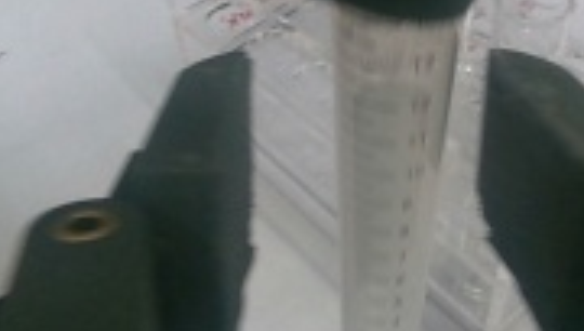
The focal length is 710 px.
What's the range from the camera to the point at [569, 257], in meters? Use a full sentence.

Along the camera's viewing axis, the point at [569, 257] is 0.077 m out.

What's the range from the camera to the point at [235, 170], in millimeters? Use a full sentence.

The estimated depth of the point at [235, 170] from the camera is 84 mm.

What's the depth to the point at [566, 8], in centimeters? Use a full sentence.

From the lens, the point at [566, 8] is about 18.6 cm away.

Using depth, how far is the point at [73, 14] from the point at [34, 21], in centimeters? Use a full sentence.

From the point at [73, 14] to the point at [34, 21] it is 1.7 cm.

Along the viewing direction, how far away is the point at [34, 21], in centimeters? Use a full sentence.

From the viewpoint of this photo, the point at [34, 21] is 31.4 cm away.

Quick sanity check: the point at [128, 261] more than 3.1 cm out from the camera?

Yep.

